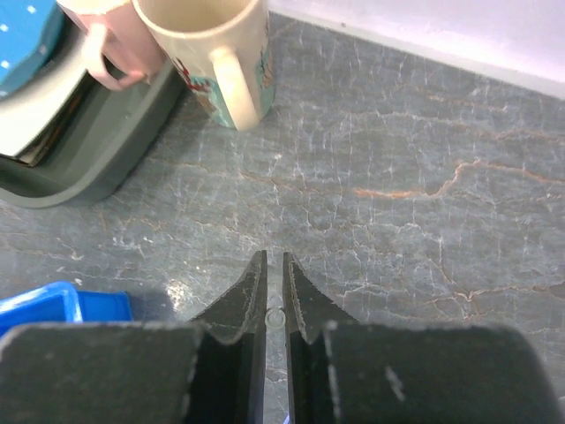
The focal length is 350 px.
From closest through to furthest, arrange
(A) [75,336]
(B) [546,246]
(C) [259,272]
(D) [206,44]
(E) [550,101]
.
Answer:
(A) [75,336] < (C) [259,272] < (D) [206,44] < (B) [546,246] < (E) [550,101]

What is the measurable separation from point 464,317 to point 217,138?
0.284 meters

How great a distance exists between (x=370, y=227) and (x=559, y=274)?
0.539 ft

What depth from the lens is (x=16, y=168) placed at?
351 mm

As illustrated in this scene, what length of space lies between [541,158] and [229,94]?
0.297 meters

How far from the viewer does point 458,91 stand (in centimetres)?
34.7

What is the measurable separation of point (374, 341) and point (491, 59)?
0.425m

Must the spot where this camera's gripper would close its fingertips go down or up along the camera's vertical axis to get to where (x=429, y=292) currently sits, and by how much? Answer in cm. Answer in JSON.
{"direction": "down", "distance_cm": 4.9}

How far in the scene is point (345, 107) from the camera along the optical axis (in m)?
0.352

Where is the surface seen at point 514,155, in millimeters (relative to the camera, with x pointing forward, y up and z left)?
(325, 54, -222)

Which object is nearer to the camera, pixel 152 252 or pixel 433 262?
pixel 433 262

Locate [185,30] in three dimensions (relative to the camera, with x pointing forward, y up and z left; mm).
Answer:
(279, 148, 77)

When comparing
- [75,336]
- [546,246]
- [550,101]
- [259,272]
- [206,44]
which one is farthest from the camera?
[550,101]

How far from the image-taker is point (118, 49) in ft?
0.978

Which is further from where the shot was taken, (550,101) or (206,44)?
(550,101)

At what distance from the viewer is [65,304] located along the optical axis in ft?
0.777

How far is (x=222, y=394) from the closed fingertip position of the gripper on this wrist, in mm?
93

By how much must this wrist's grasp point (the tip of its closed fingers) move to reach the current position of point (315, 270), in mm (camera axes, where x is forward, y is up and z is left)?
(163, -31, -33)

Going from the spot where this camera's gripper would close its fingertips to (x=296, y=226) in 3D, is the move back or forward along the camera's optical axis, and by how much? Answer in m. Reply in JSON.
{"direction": "forward", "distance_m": 0.175}

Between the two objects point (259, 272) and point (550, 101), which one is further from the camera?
point (550, 101)

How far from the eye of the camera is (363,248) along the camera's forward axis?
0.314m

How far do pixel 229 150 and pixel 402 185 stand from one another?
0.173 metres

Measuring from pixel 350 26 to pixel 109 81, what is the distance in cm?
25.8

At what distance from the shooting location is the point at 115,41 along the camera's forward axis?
0.939 ft

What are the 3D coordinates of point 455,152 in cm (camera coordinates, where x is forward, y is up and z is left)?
(33.0, 5.8, -16.8)

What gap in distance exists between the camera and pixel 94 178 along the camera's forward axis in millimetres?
283

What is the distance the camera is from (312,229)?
1.057ft
